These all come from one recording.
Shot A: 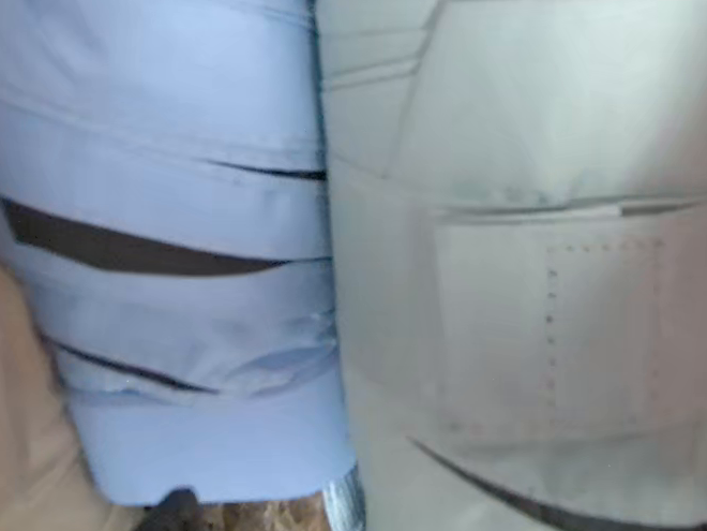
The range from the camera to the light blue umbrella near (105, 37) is 100 mm.
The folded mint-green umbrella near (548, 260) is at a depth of 92 mm.
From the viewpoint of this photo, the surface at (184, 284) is 119 mm away.
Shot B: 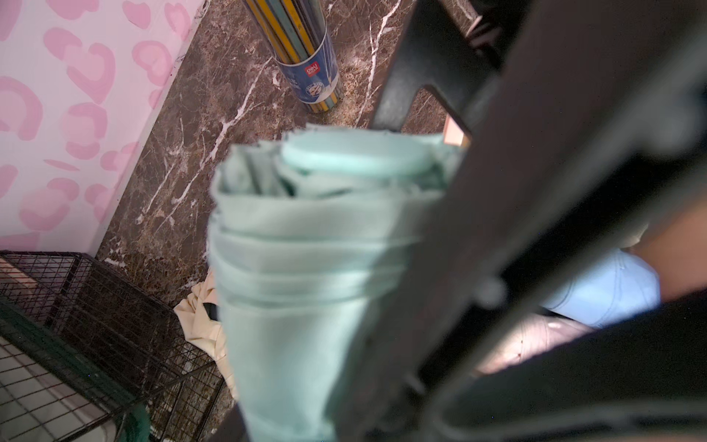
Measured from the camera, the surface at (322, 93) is 309 mm away.
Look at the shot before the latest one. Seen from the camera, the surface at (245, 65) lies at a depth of 102 mm.
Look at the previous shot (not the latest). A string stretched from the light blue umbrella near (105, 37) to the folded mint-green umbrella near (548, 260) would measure 65 mm.
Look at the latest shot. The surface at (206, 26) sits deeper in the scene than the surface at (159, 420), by 66 mm.
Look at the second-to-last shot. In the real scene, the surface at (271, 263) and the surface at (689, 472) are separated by 69 mm, point to point.
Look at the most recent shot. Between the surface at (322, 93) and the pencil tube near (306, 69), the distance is 47 mm.
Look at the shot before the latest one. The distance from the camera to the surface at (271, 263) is 118 mm.
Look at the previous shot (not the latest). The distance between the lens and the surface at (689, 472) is 107 mm.
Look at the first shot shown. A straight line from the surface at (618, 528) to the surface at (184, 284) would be 73 mm long.
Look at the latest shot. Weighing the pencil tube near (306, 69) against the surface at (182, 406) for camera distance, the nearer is the pencil tube near (306, 69).
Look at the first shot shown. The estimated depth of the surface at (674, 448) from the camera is 104 mm.
